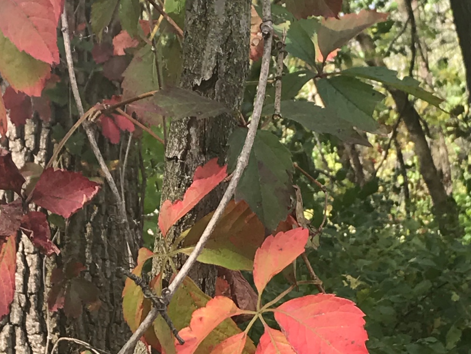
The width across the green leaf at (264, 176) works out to 4.1 cm.
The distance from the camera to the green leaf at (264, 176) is 55.2 cm.
